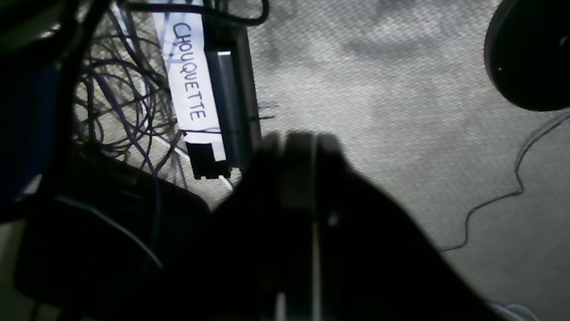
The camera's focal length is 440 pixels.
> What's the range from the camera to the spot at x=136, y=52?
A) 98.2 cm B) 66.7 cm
B
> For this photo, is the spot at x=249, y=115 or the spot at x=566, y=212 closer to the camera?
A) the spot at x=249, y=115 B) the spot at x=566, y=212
A
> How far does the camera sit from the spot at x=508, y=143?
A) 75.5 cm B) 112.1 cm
A
